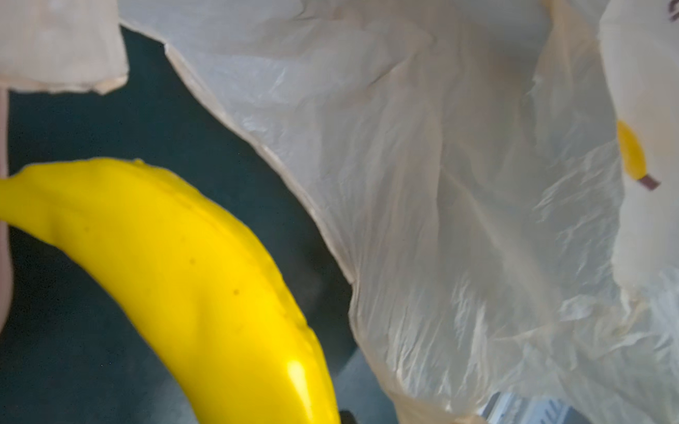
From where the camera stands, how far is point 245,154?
230 millimetres

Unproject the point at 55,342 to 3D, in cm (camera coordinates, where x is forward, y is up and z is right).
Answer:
(15.4, -6.3, -14.7)

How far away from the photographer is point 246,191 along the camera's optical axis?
22.6 cm

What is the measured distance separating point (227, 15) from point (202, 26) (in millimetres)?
19

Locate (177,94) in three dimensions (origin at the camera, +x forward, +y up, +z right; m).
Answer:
(0.212, 0.069, -0.103)

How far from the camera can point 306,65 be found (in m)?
0.258

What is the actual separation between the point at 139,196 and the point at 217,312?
28mm

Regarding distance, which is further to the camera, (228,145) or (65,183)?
(228,145)

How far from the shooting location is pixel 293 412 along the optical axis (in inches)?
2.46

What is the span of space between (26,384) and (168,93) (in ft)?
0.556

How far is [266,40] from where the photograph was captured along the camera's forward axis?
0.798ft

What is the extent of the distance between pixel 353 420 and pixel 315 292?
0.499 ft

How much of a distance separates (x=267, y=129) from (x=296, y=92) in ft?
0.115

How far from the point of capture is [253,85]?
0.772ft

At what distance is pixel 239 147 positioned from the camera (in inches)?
8.98

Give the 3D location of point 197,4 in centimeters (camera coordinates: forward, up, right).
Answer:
(22.0, 12.2, -9.2)

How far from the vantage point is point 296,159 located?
0.247 metres

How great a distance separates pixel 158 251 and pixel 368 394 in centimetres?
22.7

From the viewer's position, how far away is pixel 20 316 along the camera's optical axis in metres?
0.148
